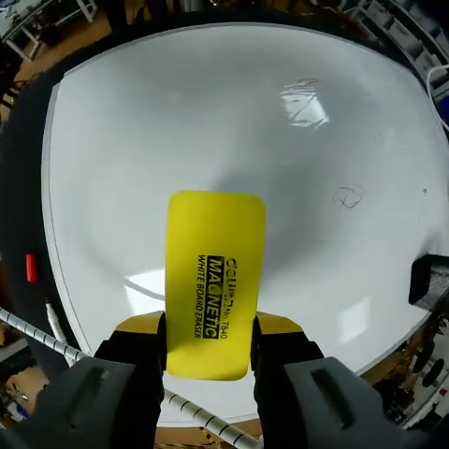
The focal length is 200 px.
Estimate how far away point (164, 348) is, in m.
0.079
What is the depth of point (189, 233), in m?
0.089
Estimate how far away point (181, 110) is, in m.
0.181
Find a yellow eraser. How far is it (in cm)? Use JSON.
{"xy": [215, 228], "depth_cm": 8.9}
